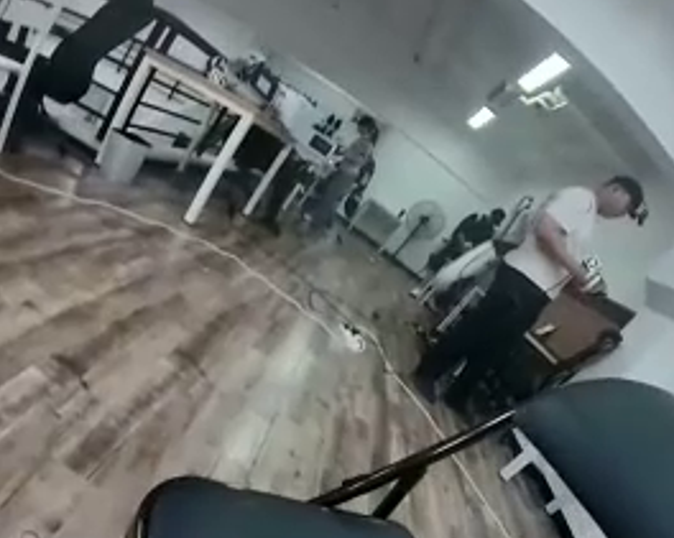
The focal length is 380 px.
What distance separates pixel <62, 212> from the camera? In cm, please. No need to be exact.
154

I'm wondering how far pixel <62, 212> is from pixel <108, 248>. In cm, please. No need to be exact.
31

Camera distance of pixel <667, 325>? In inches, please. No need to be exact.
92

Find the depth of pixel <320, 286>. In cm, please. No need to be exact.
302

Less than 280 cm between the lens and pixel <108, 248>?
Yes.

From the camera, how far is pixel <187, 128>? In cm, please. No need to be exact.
379

